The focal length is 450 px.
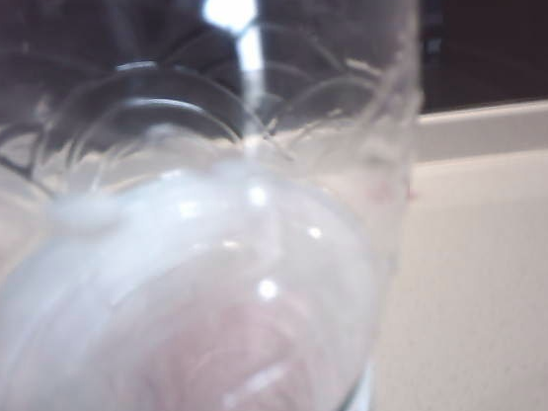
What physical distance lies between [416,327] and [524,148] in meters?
0.34

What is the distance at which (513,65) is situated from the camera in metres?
0.48

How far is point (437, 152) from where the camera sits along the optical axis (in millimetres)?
501

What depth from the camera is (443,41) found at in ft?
1.58

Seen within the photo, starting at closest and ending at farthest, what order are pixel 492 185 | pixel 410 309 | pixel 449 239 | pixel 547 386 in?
1. pixel 547 386
2. pixel 410 309
3. pixel 449 239
4. pixel 492 185

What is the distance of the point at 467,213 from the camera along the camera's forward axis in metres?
0.40

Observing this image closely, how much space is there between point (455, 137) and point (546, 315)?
0.28 metres

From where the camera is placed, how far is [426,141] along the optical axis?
49.6 centimetres

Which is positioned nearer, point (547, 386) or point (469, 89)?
point (547, 386)

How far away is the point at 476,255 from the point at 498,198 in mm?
116

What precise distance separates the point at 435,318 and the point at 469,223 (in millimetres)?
137

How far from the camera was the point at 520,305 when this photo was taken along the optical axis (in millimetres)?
269

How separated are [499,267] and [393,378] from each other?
0.14 meters

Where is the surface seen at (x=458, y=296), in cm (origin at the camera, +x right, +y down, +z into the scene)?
(11.8, 5.8, 28.6)

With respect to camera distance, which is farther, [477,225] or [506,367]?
[477,225]

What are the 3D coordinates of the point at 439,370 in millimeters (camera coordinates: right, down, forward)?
(85, 85, 229)

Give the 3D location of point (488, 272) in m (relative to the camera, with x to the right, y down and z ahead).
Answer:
(0.147, 0.046, 0.307)

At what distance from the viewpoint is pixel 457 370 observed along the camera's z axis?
228mm

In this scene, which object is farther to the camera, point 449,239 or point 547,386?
point 449,239

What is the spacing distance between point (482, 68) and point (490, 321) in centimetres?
32.9

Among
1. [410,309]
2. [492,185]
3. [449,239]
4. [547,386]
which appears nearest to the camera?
[547,386]

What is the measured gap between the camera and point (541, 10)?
1.521ft

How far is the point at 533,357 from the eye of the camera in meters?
0.23
